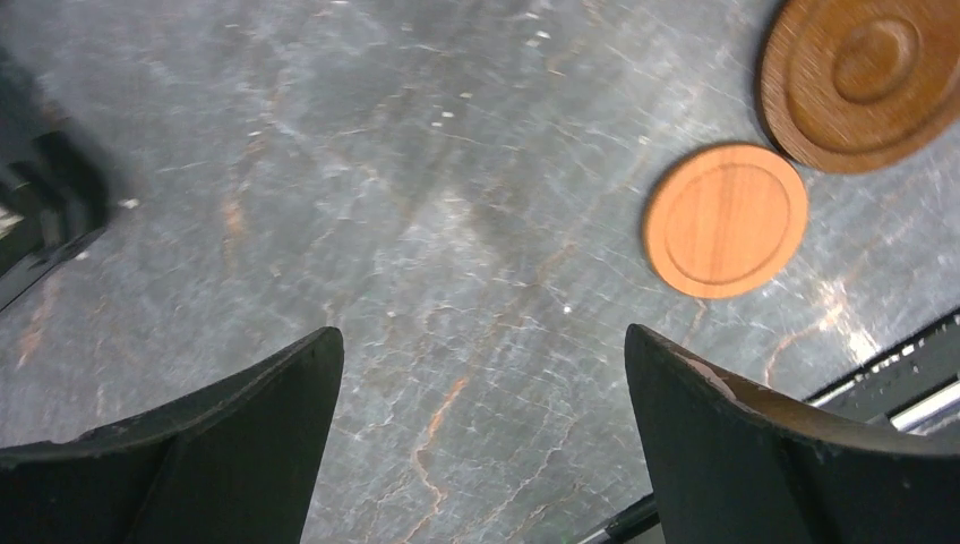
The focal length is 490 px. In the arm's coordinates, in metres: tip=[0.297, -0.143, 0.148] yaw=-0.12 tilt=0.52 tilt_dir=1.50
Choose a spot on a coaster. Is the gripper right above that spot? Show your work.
Coaster: pixel (725, 223)
Going straight down, the gripper lands at: (489, 221)
Offset right in the picture ~ 0.131 m
Offset up in the picture ~ 0.001 m
Picture right, in the arm's axes = (cos(yaw), sin(yaw)) = (cos(-0.12), sin(-0.12)) = (0.993, -0.120)
Picture up, in the arm's axes = (-sin(yaw), cos(yaw)) = (0.120, 0.993)
Move = offset right * picture right + offset up * picture up = 0.131 * (0.993, -0.120) + 0.001 * (0.120, 0.993) = (0.130, -0.015) m
Goal = tip + move = (0.297, -0.143) + (0.130, -0.015) = (0.427, -0.158) m
Distance to move = sqrt(0.130**2 + (-0.015)**2) = 0.131 m
Lined up (within 0.02 m)? 0.131 >= 0.02, so no
